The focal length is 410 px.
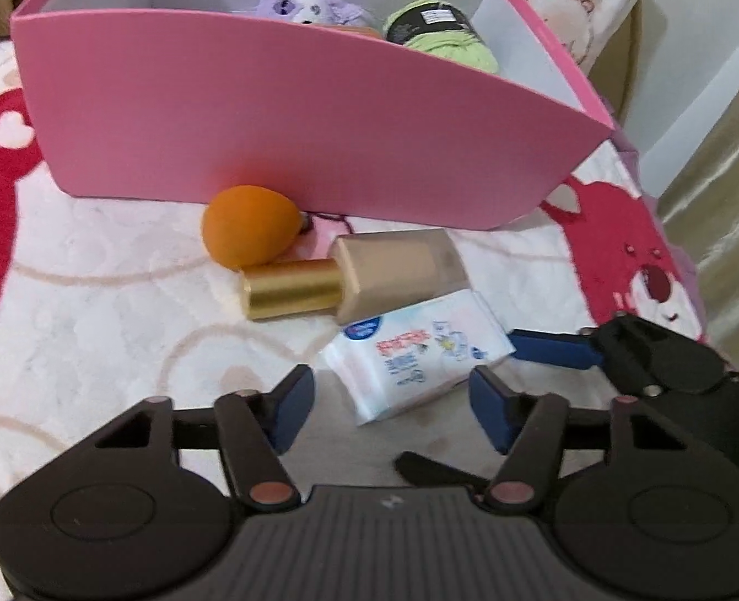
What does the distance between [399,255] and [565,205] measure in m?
0.181

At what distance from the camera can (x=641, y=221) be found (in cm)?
32.7

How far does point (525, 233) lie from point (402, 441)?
169mm

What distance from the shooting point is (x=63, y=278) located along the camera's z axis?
0.508 feet

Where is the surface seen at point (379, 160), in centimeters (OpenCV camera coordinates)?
(0.5, -6.5, 18.5)

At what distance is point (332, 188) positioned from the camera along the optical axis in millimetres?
201

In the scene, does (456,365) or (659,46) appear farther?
(659,46)

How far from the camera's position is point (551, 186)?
21.5 cm

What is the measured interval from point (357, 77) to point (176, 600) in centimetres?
16.0

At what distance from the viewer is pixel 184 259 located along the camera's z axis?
0.183 metres

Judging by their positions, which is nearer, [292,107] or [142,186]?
[292,107]

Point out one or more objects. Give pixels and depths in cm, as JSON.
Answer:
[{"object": "foundation bottle", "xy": [352, 275], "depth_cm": 18.2}, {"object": "orange sponge", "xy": [247, 231], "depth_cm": 17.2}, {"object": "pink box", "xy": [297, 119], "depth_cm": 15.5}, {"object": "tissue pack", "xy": [420, 358], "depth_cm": 17.9}]

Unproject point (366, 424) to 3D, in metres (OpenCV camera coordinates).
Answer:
(-0.002, 0.054, 0.175)

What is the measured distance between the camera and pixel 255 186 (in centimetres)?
18.3

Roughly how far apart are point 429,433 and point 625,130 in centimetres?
80.9

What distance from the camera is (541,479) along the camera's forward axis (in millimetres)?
63

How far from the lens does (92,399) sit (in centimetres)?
13.9
